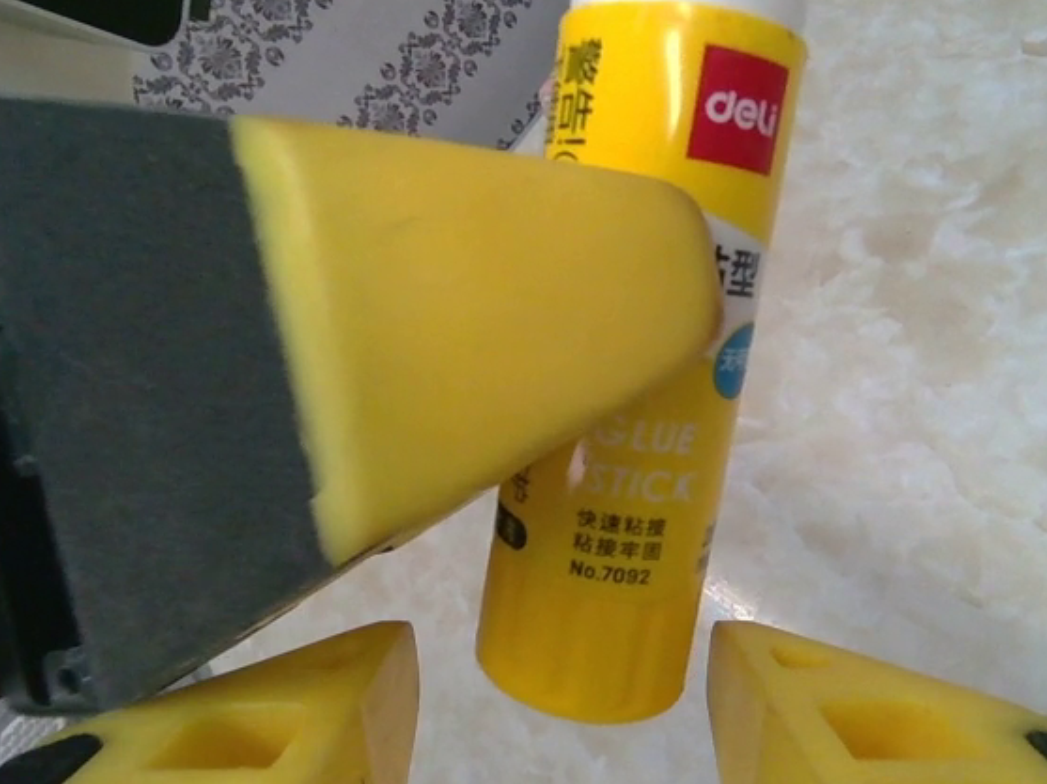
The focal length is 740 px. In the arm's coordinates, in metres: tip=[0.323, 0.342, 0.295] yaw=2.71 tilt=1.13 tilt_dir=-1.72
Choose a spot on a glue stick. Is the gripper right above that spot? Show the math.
Glue stick: pixel (638, 484)
Going straight down, the gripper lands at: (563, 657)
Offset right in the picture: about 0.023 m
Offset up in the picture: about 0.008 m
Picture right, in the arm's axes = (cos(yaw), sin(yaw)) = (cos(2.71), sin(2.71)) = (-0.908, 0.418)
Picture up, in the arm's axes = (-sin(yaw), cos(yaw)) = (-0.418, -0.908)
Move = offset right * picture right + offset up * picture up = 0.023 * (-0.908, 0.418) + 0.008 * (-0.418, -0.908) = (-0.024, 0.002) m
Goal = tip + move = (0.323, 0.342) + (-0.024, 0.002) = (0.299, 0.344) m
Distance to move = sqrt((-0.024)^2 + 0.002^2) = 0.024 m
Lined up (within 0.02 m)? 0.024 >= 0.02, so no
